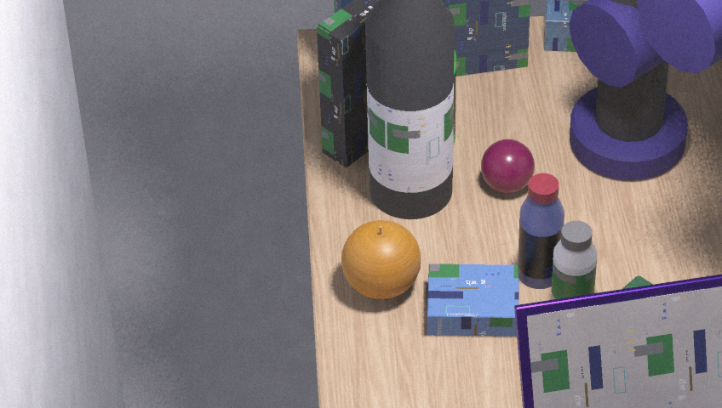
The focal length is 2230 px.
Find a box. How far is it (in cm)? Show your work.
Location: (472, 299)
Endpoints: (428, 299), (518, 300)
Size in the image = √((518 - 428)² + (300 - 299)²) = 90 px
Real size ≈ 8.9 cm
Distance = focal length · real size / size in the image = 2230 · 8.9 / 90 = 220.5 cm
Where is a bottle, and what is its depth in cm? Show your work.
Location: (539, 231)
Endpoints: (519, 230), (560, 232)
Size in the image = √((560 - 519)² + (232 - 230)²) = 41 px
Real size ≈ 4.0 cm
Distance = focal length · real size / size in the image = 2230 · 4.0 / 41 = 217.6 cm
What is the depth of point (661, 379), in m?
2.033
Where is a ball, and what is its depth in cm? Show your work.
Location: (507, 166)
Endpoints: (481, 166), (534, 166)
Size in the image = 534 - 481 = 53 px
Real size ≈ 5.5 cm
Distance = focal length · real size / size in the image = 2230 · 5.5 / 53 = 231.4 cm
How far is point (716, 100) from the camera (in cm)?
245.1
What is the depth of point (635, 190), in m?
2.356
